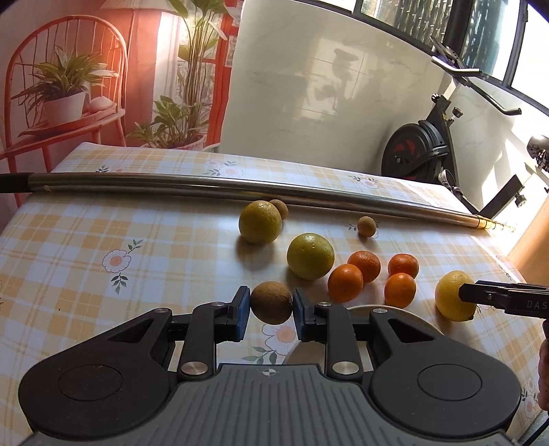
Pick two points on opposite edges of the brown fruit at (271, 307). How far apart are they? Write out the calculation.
True span ≈ 2.4 cm
Endpoints: (271, 281), (271, 324)
Apparent span = 324 - 281 = 43 px
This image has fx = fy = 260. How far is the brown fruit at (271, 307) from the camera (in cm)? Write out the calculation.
Depth = focal length · true span / apparent span = 260 · 2.4 / 43 = 14.5 cm
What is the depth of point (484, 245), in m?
0.394
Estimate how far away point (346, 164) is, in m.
1.559
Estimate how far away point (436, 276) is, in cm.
30.0
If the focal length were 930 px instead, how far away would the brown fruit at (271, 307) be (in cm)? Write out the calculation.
Depth = focal length · true span / apparent span = 930 · 2.4 / 43 = 51.9 cm
